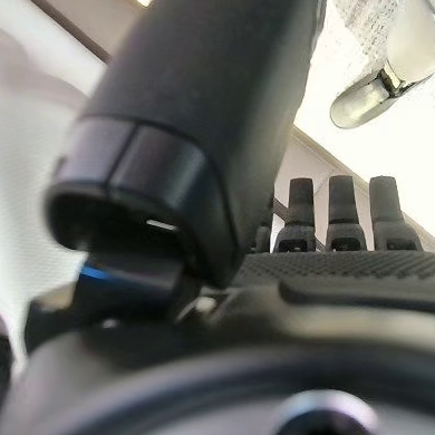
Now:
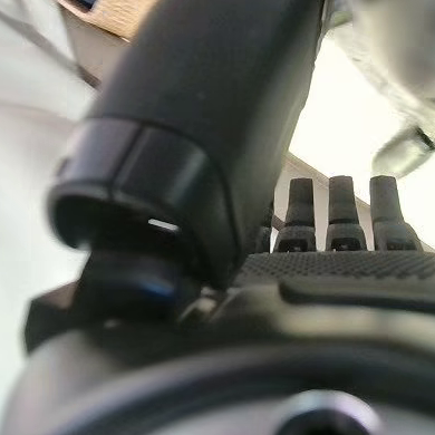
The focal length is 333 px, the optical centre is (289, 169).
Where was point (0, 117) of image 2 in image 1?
out of view
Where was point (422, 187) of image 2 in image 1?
[378, 137]
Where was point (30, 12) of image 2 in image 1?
out of view
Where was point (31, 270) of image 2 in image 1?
out of view
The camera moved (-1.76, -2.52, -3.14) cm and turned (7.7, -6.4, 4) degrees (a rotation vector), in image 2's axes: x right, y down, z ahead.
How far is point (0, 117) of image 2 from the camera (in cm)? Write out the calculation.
Match in image 1: out of view, so can't triangulate
Depth ≈ 43.0 cm
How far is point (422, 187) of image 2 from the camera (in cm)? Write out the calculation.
Match in image 1: (378, 137)
Lens distortion: small
Without the rotation = (378, 137) rotated by (-7.7, 6.4, -4) degrees = (418, 174)
Shift in y = 174 − 187 = -13 px
Pixels from centre = 174 − 169 = 5 px
Depth = (focal length × move down − pixels from centre × move ahead) / shift = (333 × (-2.52) − 5 × (-3.14)) / (-13) = (-839.16 − (-15.7)) / (-13) = -823.46 / (-13) = 63.3 cm
